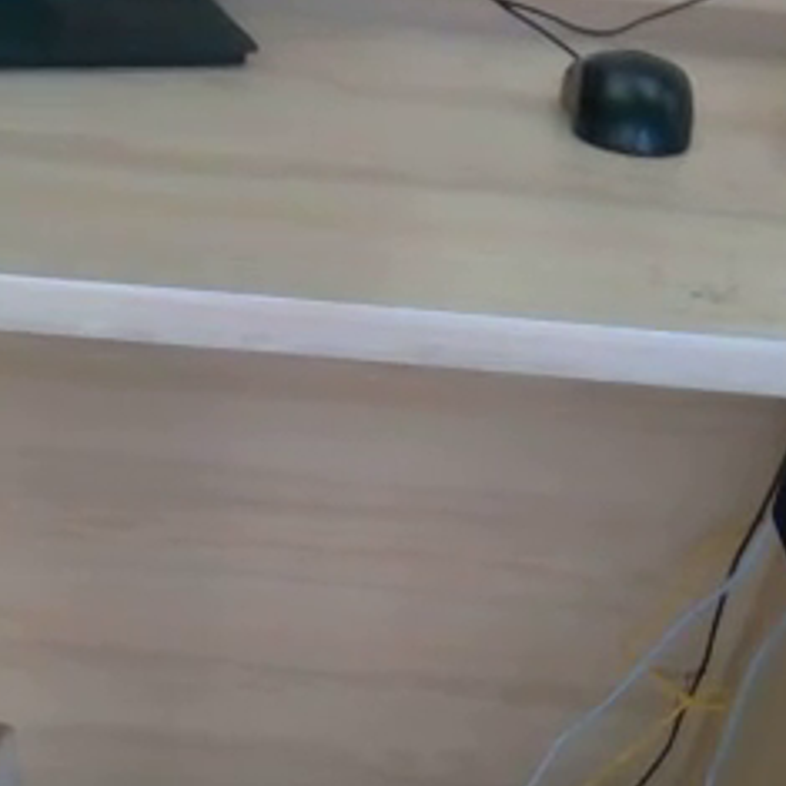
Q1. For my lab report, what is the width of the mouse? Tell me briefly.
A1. The mouse is approximately 5 centimetres in width.

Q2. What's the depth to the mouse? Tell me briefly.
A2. Seen from the camera, the mouse lies at a depth of 45 centimetres.

